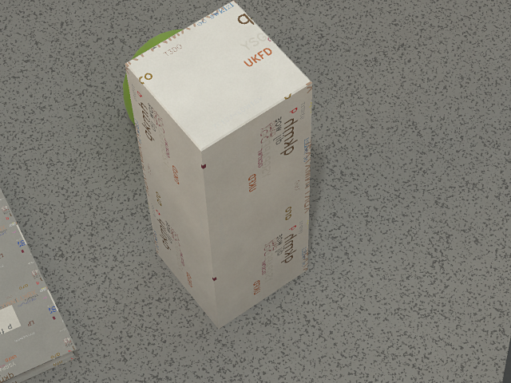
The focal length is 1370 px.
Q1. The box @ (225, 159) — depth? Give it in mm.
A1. 679 mm.

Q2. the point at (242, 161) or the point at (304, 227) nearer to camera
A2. The point at (242, 161).

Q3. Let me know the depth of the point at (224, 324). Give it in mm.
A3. 824 mm.

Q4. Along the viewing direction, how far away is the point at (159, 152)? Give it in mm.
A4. 721 mm.

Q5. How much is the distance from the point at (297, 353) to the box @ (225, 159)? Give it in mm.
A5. 180 mm.

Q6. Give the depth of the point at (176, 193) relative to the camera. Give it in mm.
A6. 737 mm.

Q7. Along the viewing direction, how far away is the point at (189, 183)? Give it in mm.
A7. 706 mm.

